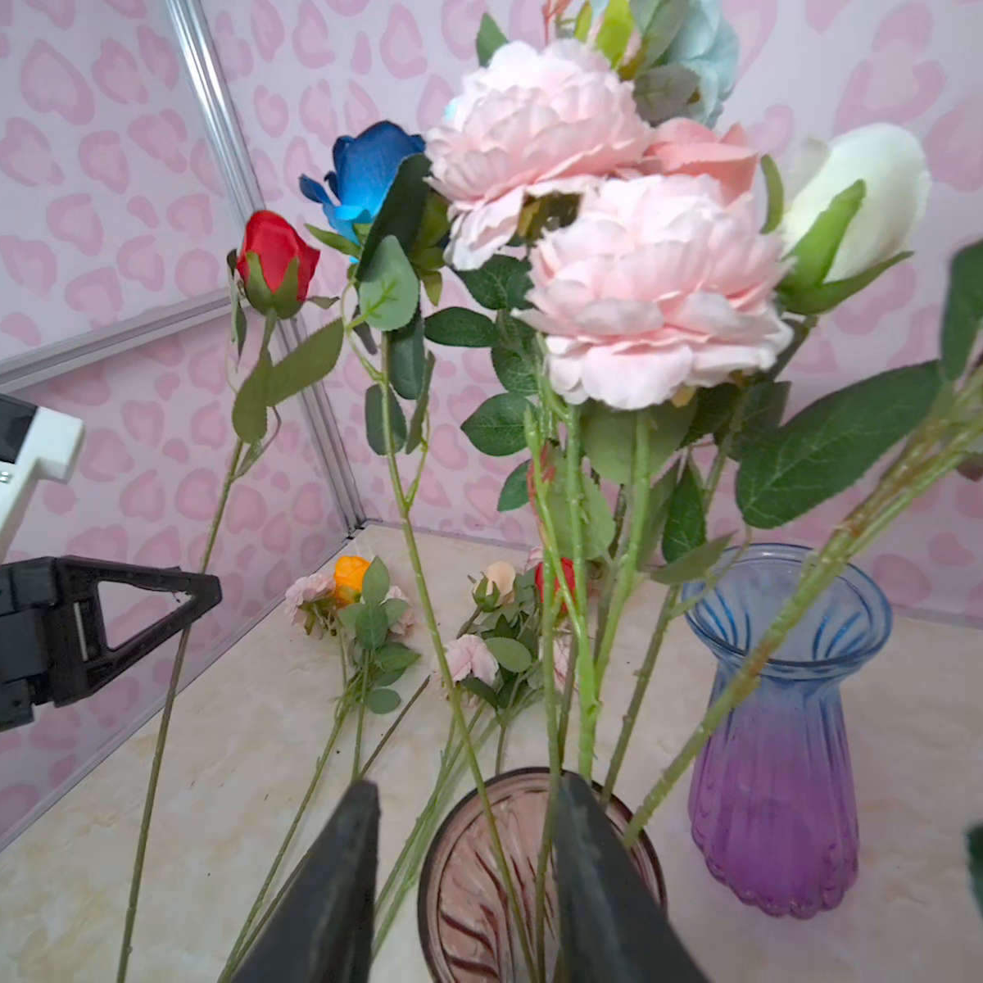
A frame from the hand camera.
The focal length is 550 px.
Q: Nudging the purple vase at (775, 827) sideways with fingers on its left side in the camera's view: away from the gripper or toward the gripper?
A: away from the gripper
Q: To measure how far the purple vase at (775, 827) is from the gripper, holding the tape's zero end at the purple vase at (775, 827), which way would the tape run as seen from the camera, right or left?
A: left
